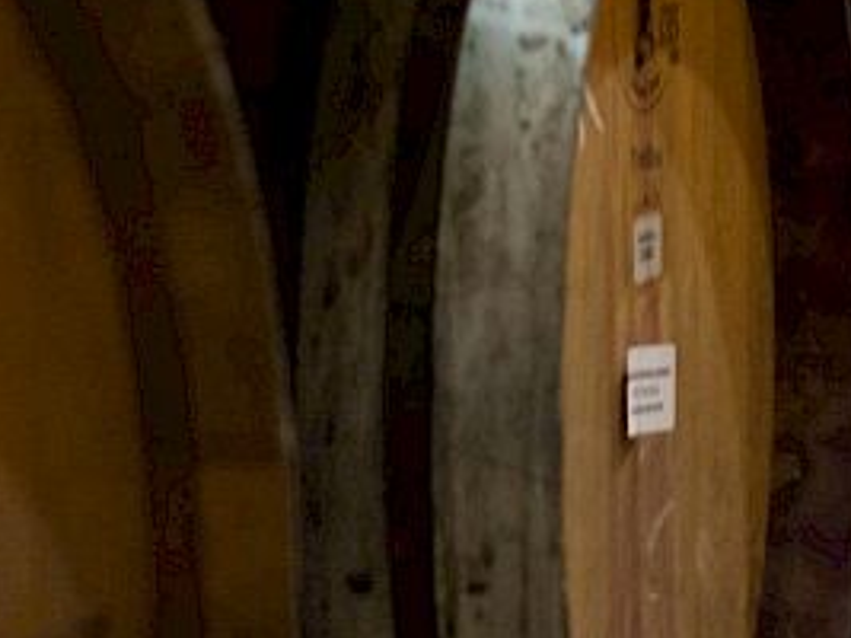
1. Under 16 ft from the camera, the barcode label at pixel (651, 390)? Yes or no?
Yes
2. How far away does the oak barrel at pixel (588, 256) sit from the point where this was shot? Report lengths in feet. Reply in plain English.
From the viewpoint of this photo, the oak barrel at pixel (588, 256) is 7.2 ft away.
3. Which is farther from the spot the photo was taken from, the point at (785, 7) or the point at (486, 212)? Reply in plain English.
Of the two, the point at (785, 7) and the point at (486, 212), the farther is the point at (785, 7).
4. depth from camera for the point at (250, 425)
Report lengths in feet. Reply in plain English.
The point at (250, 425) lies at roughly 6.2 ft from the camera.
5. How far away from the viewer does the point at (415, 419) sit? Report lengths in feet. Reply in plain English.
The point at (415, 419) is at a depth of 6.6 ft.
